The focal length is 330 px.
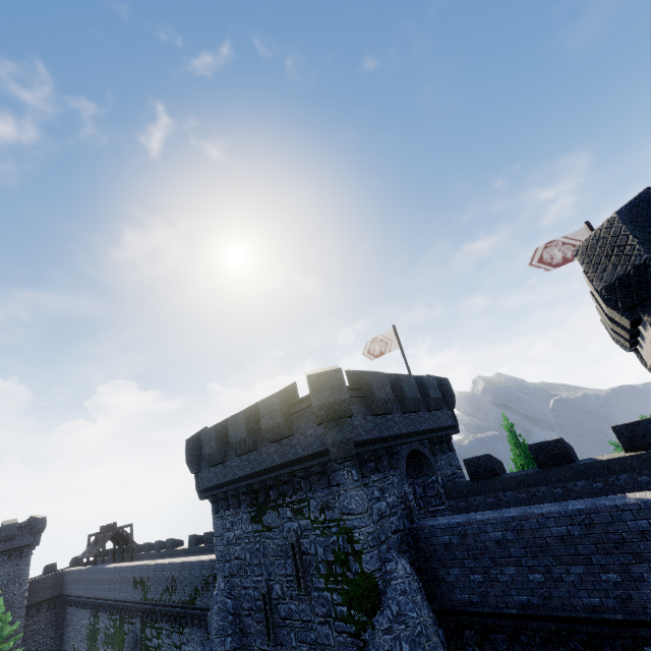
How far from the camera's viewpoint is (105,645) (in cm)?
3098

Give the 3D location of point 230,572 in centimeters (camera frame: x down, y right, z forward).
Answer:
(1154, -445, 1523)

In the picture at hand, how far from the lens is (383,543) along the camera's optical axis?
11414 mm

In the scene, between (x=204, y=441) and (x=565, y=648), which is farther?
(x=204, y=441)

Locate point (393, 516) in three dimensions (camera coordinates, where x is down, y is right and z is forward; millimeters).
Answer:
(7251, 2572, 12375)

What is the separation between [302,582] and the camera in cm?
1212

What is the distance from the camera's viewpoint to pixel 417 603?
1030 centimetres

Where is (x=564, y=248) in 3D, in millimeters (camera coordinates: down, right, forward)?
(-3701, 11496, 15688)

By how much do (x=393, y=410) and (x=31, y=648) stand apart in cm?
5613

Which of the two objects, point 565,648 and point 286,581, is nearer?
point 565,648

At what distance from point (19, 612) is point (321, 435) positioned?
51224 mm

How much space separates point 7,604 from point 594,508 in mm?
57594

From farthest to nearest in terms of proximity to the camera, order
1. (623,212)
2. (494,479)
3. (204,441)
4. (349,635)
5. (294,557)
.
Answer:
(204,441) > (494,479) > (294,557) > (349,635) > (623,212)

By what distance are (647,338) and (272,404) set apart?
12678 mm

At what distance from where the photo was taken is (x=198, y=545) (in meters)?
29.7

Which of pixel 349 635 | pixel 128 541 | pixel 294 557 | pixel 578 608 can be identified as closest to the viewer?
pixel 578 608

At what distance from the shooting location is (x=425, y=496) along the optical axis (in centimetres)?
1598

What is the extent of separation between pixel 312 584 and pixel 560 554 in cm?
822

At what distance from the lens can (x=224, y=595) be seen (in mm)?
15000

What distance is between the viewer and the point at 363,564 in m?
10.7

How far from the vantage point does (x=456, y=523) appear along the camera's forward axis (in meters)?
11.5

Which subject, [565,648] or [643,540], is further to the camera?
[565,648]

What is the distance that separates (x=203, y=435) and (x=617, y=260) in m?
17.4
